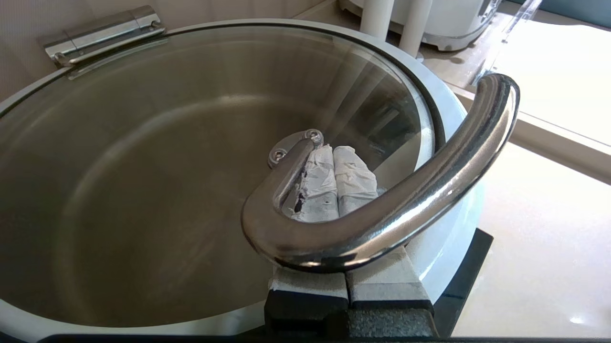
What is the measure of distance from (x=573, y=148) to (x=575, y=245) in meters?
0.13

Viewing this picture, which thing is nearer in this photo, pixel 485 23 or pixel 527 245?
pixel 527 245

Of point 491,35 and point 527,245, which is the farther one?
point 491,35

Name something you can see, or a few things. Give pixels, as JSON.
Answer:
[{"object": "steel bracket", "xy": [102, 33]}]

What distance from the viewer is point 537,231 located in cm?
32.2

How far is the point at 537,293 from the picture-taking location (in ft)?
0.92

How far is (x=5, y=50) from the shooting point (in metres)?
0.27

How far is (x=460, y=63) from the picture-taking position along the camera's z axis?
0.55 m

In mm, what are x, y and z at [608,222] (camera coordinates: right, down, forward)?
(324, 50, 326)

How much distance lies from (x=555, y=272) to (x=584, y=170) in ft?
0.54

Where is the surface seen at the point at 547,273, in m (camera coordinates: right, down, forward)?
(0.232, 0.094, 0.292)

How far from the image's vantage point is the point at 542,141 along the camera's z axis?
1.283 ft

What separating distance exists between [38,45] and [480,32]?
687mm

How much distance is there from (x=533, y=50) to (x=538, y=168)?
336 millimetres

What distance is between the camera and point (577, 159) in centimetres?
37.6

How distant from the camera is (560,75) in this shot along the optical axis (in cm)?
51.4

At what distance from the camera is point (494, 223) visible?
1.083 feet

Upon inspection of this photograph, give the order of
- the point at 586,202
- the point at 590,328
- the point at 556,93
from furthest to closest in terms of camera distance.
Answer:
the point at 556,93, the point at 586,202, the point at 590,328
